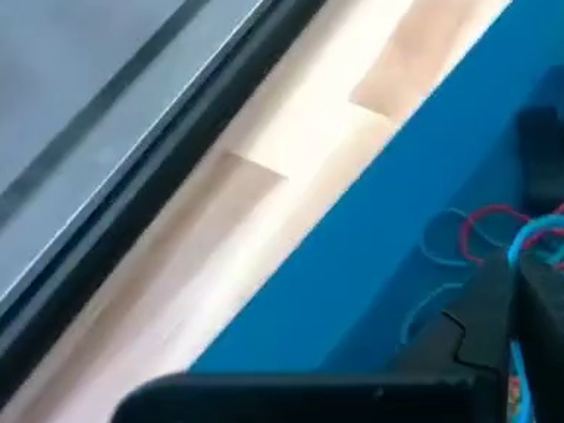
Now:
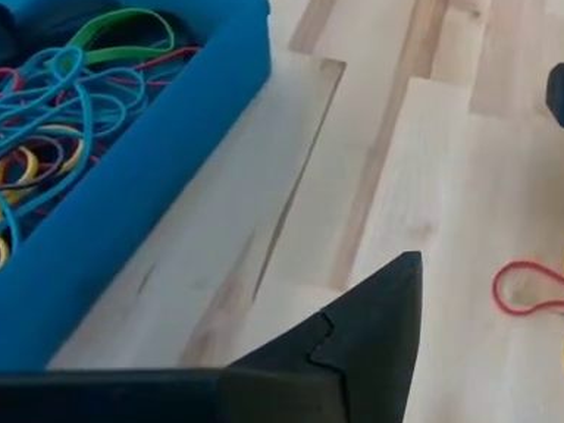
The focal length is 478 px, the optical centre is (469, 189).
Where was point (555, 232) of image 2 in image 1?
out of view
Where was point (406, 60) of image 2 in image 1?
out of view
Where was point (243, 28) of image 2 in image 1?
out of view
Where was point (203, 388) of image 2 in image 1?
on the gripper
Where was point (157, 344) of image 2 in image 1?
out of view
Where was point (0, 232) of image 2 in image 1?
out of view
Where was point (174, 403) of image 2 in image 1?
on the gripper
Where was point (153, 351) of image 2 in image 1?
out of view
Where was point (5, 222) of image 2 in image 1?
out of view
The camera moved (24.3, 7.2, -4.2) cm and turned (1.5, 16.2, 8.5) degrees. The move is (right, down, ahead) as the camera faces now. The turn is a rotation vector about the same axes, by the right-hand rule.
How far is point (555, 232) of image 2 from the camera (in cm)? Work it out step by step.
Match in image 1: out of view, so can't triangulate
Depth by eye ≈ 28.4 cm
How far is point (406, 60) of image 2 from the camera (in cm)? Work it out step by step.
Match in image 1: out of view, so can't triangulate
Depth by eye ≈ 33.3 cm
